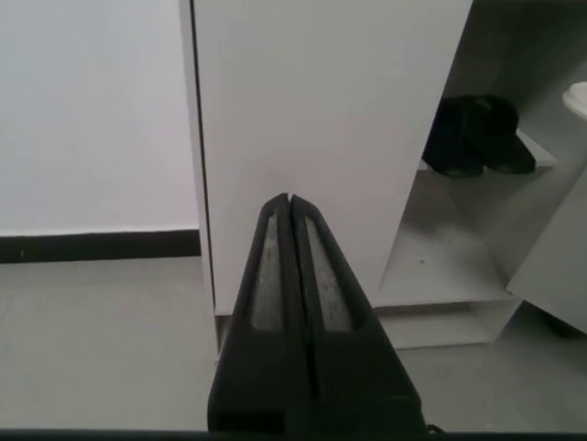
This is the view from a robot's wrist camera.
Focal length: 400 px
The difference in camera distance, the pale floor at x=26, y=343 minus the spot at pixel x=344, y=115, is 9 inches.
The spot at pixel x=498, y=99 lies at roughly 23 inches from the camera.
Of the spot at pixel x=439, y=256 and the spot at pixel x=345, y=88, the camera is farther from the spot at pixel x=439, y=256.
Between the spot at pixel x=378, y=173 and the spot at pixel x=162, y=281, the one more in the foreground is the spot at pixel x=378, y=173.
